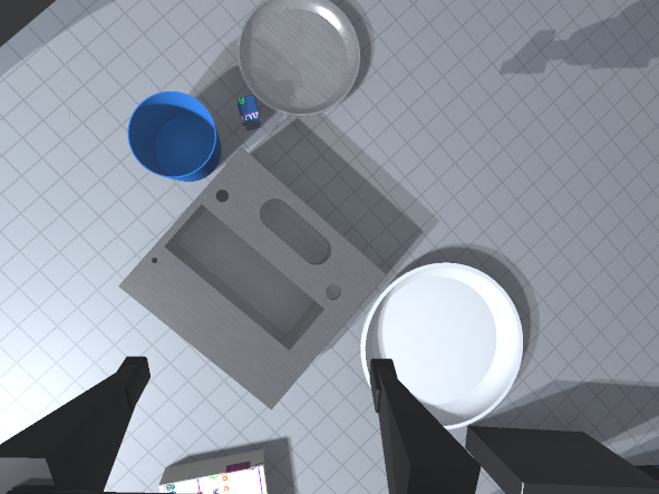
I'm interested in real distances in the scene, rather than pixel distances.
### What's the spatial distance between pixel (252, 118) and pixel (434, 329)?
12.8 inches

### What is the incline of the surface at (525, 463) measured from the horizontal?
90 deg

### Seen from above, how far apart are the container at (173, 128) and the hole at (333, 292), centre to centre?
8.6 inches

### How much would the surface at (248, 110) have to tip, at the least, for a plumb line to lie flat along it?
90 deg

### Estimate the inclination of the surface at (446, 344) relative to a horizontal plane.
0 deg

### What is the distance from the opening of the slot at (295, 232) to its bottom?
0.8 inches

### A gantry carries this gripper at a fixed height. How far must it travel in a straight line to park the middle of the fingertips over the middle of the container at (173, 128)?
6.1 inches

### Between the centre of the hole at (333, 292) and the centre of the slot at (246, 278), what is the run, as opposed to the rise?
3.5 inches

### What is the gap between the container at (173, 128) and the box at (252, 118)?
1.1 inches

